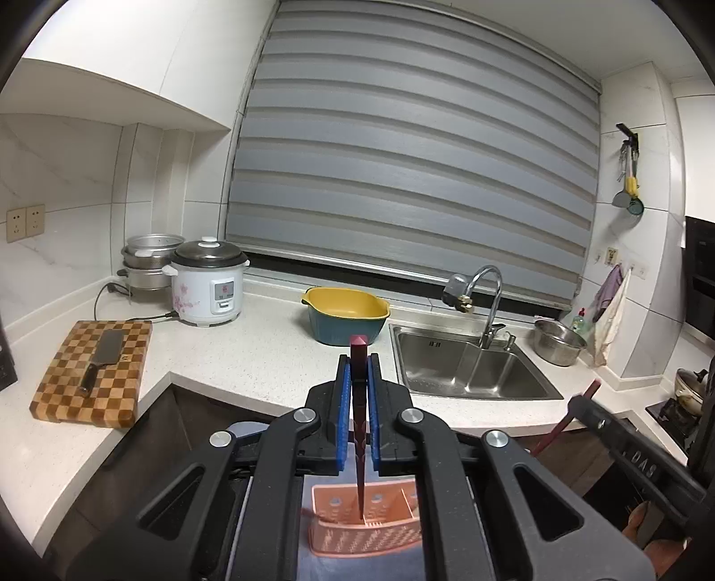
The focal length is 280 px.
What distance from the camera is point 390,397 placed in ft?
0.306

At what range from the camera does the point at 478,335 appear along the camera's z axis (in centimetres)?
107.3

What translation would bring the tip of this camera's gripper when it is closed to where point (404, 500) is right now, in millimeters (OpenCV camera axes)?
(64, 254, 163)

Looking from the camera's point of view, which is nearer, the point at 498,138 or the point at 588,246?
the point at 498,138

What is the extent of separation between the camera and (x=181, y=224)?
100.1 centimetres

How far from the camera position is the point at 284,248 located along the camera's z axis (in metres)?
1.078

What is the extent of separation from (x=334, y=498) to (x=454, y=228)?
100.4 centimetres

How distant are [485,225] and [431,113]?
0.509 metres

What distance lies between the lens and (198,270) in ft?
2.220

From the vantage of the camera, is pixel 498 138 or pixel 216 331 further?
pixel 498 138

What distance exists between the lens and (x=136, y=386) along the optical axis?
16.11 inches

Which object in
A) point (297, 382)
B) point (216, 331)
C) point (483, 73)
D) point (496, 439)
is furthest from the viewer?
point (483, 73)

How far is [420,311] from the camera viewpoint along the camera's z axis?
1.085m

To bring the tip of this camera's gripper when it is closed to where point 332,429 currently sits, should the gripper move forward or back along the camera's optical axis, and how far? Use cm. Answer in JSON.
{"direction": "back", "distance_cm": 5.5}

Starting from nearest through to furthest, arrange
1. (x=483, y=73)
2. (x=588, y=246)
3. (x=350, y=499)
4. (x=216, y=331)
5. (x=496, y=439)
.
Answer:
(x=496, y=439), (x=350, y=499), (x=216, y=331), (x=483, y=73), (x=588, y=246)

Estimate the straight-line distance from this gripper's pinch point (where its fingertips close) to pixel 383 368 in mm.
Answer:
650

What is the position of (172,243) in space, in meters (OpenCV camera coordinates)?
(-0.632, -0.158, 0.776)

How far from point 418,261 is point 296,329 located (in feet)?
1.789

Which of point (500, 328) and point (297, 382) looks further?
point (500, 328)

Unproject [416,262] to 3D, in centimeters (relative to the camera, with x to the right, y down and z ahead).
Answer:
(23.3, -11.2, 108.1)

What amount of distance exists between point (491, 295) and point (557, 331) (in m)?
0.378

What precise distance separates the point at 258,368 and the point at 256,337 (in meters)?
0.158

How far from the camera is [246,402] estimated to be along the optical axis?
0.534 meters

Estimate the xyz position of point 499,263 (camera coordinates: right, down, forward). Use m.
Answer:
(0.607, -0.117, 1.069)

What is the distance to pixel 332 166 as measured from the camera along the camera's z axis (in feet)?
3.203

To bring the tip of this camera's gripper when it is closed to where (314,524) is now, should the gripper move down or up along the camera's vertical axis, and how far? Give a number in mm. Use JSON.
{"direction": "down", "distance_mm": 241}

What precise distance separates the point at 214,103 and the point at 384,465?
108.0 cm
